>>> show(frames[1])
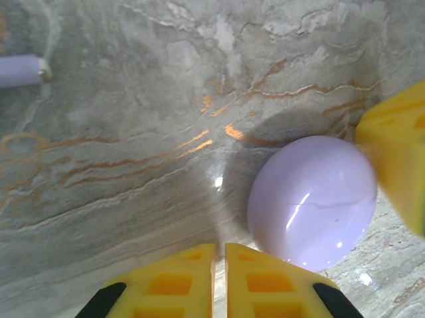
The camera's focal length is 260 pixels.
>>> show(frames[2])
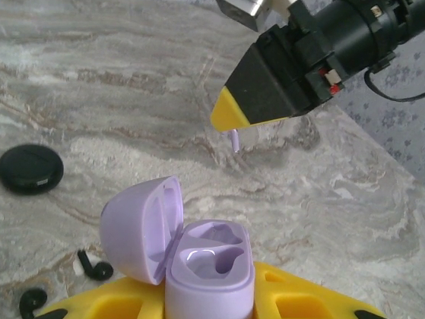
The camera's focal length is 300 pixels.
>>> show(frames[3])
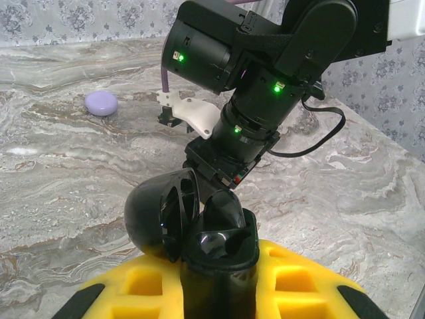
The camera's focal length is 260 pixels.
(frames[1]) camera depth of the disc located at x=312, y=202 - 0.078 metres
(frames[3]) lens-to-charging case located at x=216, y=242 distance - 0.076 metres
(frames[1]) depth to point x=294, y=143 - 0.088 metres
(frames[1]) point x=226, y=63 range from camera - 0.078 metres
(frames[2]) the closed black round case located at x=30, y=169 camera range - 0.238 metres
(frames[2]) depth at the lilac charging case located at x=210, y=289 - 0.059 metres
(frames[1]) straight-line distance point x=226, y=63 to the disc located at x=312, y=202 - 0.049 metres
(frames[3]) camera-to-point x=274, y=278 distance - 0.064 metres
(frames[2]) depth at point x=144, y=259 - 0.061 metres
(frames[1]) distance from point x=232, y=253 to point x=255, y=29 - 0.068 metres
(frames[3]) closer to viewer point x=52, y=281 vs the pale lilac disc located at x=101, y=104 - Point x=52, y=281
